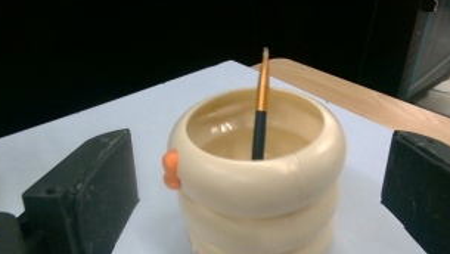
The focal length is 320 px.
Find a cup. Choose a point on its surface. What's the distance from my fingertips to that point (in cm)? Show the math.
Where the fingertips would meet: at (268, 178), depth ≈ 11.2 cm
Cup: at (257, 204), depth ≈ 15.6 cm
Ahead = object depth - fingertip depth = 15.6 - 11.2 = 4.4 cm
Right of the fingertips ≈ -0.2 cm
Down from the fingertips ≈ 1.6 cm
Straight-line distance = √(ahead² + right² + down²) = √(4.4² + (-0.2)² + 1.6²) = 4.7 cm
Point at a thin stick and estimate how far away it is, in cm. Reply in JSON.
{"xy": [263, 111], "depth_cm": 19.7}
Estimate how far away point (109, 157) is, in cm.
8.6
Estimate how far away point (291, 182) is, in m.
0.15
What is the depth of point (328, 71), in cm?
141.0
